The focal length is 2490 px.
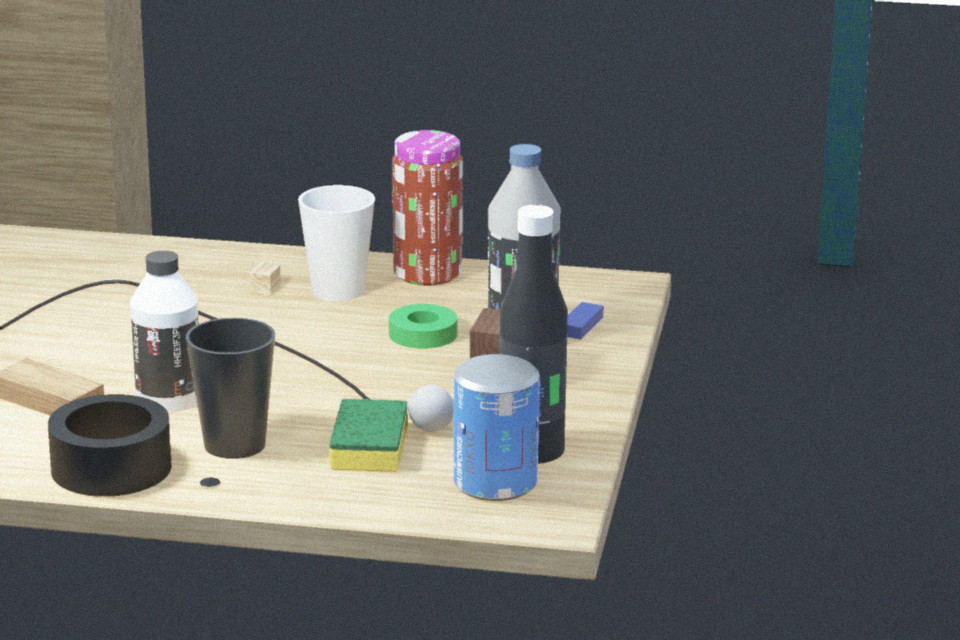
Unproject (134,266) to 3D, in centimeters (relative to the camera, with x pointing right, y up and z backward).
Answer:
(-36.7, 5.7, -264.3)

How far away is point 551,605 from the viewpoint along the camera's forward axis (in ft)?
12.40

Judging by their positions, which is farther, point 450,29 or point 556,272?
point 450,29

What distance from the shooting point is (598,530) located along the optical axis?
211.9cm

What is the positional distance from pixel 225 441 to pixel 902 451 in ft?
7.37

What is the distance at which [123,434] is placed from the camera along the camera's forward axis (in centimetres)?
224.5

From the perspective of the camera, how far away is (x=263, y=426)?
2.24 m

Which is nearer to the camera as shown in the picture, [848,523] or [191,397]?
[191,397]

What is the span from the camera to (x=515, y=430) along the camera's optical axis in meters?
2.14

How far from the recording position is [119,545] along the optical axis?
394.1cm

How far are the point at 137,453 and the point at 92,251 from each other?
56.5cm

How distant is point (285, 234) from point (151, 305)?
2.87 metres

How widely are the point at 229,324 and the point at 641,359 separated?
0.43 meters

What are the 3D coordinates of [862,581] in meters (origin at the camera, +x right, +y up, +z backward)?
(0.592, -0.404, -3.853)

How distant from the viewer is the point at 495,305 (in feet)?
8.01

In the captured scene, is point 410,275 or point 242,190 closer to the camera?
point 410,275

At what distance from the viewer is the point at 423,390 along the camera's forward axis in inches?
89.48

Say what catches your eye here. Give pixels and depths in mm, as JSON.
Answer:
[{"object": "block", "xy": [44, 386], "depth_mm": 2314}, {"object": "jar", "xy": [427, 208], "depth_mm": 2558}]
